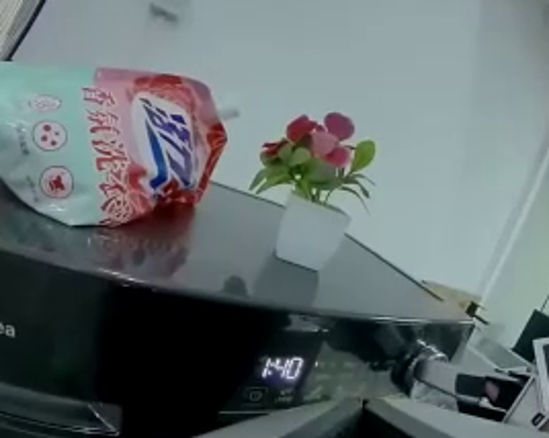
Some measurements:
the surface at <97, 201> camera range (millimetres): 217
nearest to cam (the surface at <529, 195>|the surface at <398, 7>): surface at <398, 7>
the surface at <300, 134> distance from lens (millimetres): 299
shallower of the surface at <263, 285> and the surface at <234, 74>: surface at <263, 285>
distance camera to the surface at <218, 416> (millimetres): 212
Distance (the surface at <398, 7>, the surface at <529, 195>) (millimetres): 1345
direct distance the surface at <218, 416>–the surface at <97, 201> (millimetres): 178
